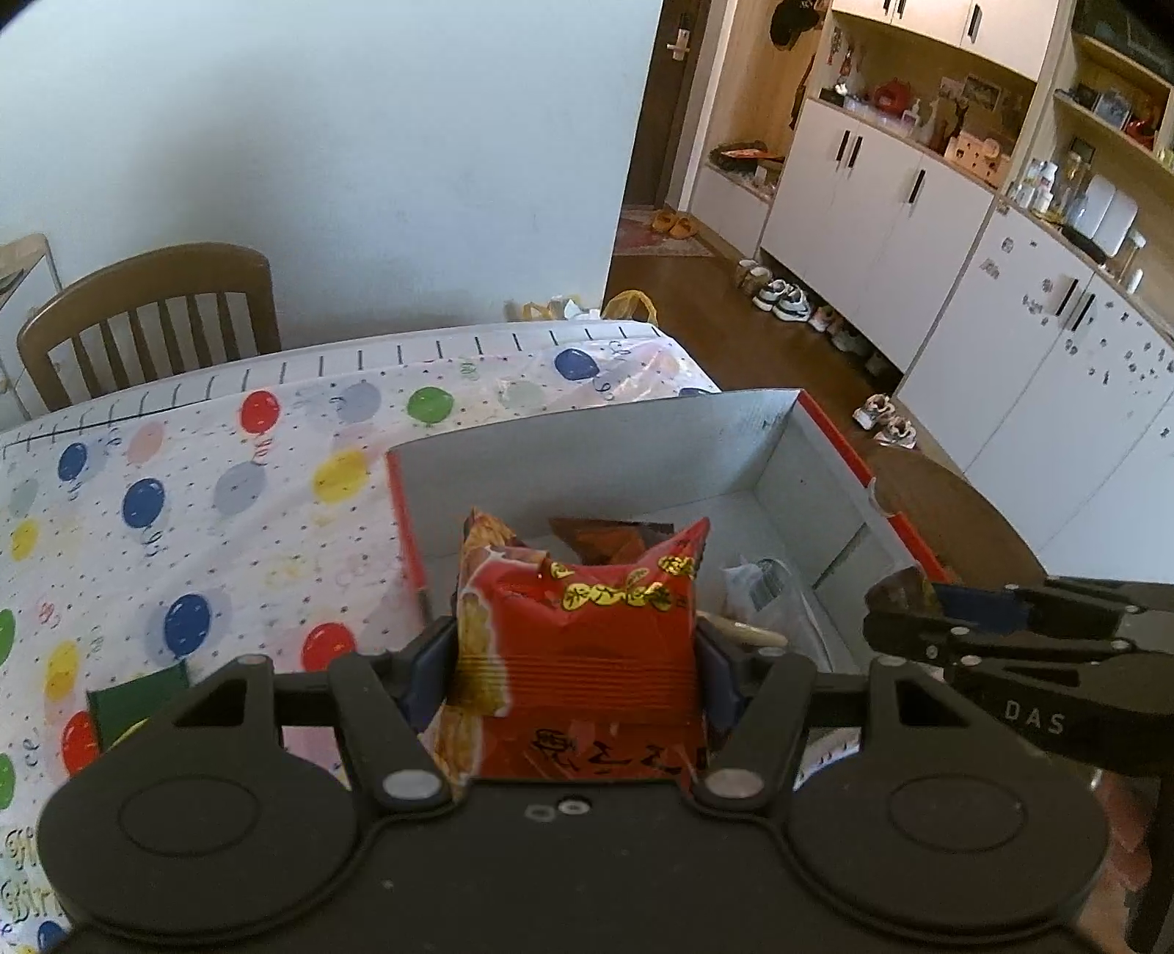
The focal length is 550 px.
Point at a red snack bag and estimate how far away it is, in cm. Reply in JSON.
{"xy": [588, 646], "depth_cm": 11.8}
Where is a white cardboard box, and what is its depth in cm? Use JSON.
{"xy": [588, 456], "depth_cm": 32.4}
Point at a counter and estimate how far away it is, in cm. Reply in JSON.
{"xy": [184, 478], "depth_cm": 35.0}
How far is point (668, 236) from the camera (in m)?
2.516
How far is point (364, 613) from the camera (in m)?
0.312
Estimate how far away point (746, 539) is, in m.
0.391
